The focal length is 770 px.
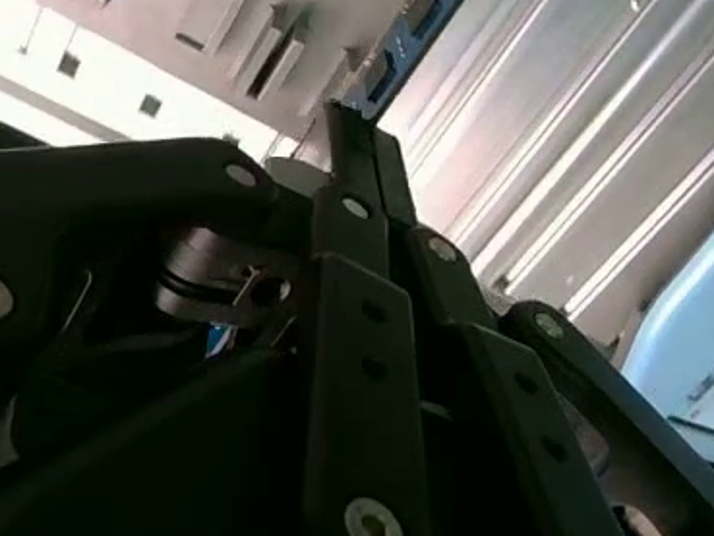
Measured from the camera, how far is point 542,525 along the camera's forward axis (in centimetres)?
7.8

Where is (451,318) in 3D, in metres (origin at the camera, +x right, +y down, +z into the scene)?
(0.013, 0.007, 0.113)

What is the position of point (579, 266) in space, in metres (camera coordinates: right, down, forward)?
(0.112, -0.002, 0.399)

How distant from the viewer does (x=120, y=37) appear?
0.314 m

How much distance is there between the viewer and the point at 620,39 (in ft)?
1.087

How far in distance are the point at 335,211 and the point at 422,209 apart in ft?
0.849

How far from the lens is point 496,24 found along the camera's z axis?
12.76 inches

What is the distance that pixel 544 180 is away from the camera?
37.0cm

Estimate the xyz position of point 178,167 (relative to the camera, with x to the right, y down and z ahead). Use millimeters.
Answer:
(-25, -14, 106)

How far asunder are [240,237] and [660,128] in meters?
0.297

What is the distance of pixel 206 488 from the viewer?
0.070 m

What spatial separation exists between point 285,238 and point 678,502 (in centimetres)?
6.4

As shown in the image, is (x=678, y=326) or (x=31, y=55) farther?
(x=678, y=326)

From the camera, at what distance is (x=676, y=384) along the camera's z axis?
393mm

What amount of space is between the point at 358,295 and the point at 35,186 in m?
0.042

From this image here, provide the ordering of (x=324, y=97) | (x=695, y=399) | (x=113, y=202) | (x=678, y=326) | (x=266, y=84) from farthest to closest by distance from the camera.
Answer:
1. (x=695, y=399)
2. (x=678, y=326)
3. (x=324, y=97)
4. (x=266, y=84)
5. (x=113, y=202)

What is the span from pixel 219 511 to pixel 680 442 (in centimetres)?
7.3

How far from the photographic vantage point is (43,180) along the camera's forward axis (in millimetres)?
89

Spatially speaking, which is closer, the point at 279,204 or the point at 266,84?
the point at 279,204

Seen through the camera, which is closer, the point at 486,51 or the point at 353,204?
the point at 353,204

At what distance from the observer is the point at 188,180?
0.343 ft

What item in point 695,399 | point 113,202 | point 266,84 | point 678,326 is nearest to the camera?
point 113,202

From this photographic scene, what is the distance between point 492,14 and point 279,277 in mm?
241
